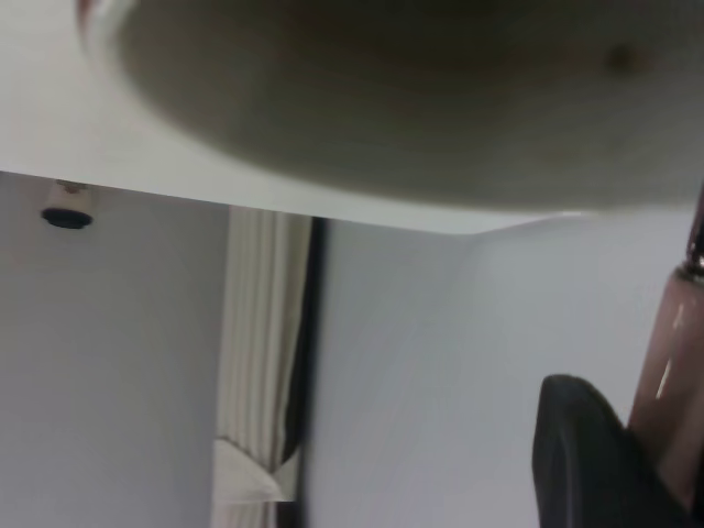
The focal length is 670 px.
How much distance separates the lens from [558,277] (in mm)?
566

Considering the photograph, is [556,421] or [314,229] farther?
[314,229]

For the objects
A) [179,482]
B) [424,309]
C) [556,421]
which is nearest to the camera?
[556,421]

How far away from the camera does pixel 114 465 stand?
132.4cm

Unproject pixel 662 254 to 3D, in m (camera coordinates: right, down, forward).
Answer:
(0.206, -0.012, 0.463)

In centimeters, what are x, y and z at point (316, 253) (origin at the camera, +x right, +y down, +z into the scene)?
(-7.8, -3.3, 121.2)

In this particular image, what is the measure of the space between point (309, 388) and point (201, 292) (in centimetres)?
36.5

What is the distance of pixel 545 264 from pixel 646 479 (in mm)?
512

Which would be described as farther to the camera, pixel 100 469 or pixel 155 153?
pixel 100 469

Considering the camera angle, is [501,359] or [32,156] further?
[501,359]

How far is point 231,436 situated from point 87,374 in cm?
33.1

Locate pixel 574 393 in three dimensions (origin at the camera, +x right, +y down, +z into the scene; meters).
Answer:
(0.037, 0.021, 0.117)

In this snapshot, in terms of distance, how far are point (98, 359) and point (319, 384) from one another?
19.42 inches

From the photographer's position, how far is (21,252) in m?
1.314

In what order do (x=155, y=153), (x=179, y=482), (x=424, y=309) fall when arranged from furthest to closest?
1. (x=179, y=482)
2. (x=424, y=309)
3. (x=155, y=153)

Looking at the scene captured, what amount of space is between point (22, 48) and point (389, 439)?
0.651m

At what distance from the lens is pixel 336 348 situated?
106.5cm

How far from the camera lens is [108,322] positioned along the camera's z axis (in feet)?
4.419

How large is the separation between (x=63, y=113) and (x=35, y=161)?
0.122 meters

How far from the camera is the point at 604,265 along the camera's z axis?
0.516 metres

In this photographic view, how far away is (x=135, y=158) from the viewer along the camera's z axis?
0.477 m

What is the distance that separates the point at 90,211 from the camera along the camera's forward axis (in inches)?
53.34

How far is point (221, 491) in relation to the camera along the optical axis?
1.222 metres
